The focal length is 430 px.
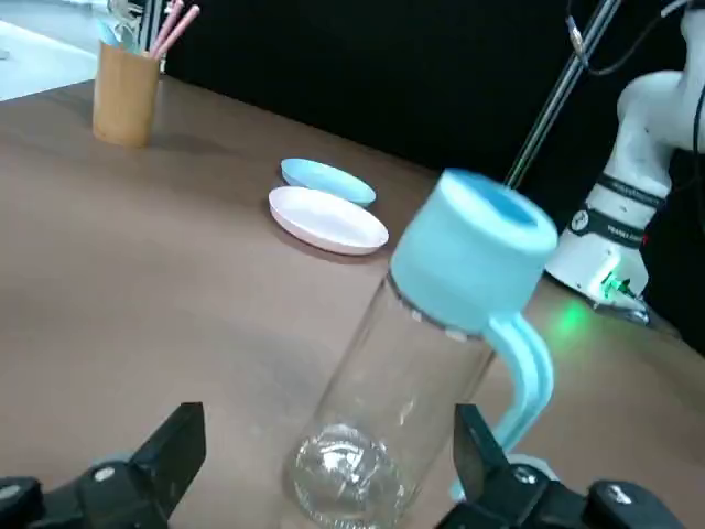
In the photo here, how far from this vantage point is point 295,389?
0.335 metres

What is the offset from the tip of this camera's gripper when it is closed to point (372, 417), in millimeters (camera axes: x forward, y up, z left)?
(66, -25, -18)

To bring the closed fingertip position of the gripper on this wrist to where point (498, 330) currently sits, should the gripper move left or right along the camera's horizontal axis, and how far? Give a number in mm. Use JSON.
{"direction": "right", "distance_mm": 70}

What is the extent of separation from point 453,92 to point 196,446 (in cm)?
132.0

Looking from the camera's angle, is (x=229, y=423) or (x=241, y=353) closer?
(x=229, y=423)

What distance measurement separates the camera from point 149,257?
41.6 centimetres

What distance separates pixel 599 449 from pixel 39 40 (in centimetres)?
137.9

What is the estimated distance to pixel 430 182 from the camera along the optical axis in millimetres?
1201

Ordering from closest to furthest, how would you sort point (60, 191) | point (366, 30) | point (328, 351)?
point (328, 351) → point (60, 191) → point (366, 30)

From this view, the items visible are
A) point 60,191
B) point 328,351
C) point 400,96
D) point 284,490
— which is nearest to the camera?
point 284,490

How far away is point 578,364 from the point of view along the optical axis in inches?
21.85

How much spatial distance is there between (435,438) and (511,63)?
130.3 centimetres

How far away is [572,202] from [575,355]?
730 millimetres

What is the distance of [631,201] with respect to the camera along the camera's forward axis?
2.354 ft

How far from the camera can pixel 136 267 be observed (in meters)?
0.395

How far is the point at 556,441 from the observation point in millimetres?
397

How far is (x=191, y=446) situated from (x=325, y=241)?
0.439m

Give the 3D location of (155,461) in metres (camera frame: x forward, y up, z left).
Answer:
(0.107, -0.048, 0.050)

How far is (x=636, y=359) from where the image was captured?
633 millimetres

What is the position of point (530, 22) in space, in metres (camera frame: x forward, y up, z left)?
(1.196, 0.701, -0.497)

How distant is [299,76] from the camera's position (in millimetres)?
1210

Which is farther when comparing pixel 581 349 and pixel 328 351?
pixel 581 349

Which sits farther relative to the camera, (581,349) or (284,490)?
(581,349)

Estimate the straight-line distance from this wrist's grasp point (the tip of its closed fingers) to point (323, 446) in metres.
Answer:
0.105

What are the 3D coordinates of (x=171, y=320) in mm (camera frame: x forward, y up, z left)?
(352, -41, 151)

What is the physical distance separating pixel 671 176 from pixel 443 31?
743 mm

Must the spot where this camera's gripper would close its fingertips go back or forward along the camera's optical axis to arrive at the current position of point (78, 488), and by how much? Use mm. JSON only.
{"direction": "back", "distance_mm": 64}
